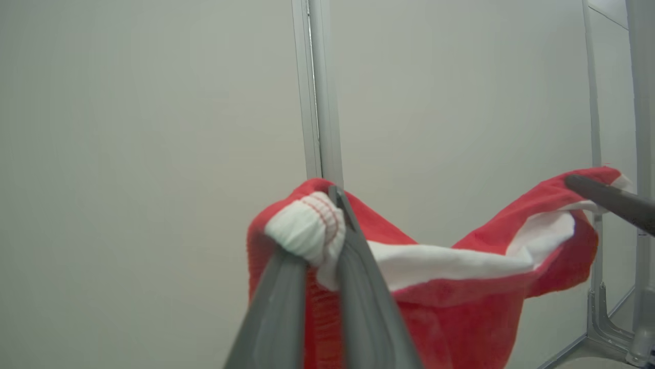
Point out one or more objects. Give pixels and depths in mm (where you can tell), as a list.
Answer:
- garment (460, 302)
- vertical metal post (321, 92): 442 mm

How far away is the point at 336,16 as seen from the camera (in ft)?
1.464

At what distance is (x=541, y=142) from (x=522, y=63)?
22.7cm

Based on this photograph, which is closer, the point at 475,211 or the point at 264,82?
the point at 264,82

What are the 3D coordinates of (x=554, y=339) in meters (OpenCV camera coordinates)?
(0.691, 0.489, 0.724)

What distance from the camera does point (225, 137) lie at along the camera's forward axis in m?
0.374

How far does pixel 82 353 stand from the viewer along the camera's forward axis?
299mm

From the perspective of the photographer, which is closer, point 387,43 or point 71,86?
point 71,86

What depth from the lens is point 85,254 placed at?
30.3 cm

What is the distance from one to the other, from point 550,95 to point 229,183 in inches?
35.56

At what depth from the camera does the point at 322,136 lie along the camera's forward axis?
44.4 cm

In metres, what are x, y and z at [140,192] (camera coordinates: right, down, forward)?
(-0.249, 0.019, 0.329)

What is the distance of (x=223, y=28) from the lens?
37.5cm

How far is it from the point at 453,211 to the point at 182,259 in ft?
1.735

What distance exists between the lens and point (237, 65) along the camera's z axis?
0.382 m

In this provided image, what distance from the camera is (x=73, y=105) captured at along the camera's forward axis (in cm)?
29.9

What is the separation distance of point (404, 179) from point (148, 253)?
1.453 feet
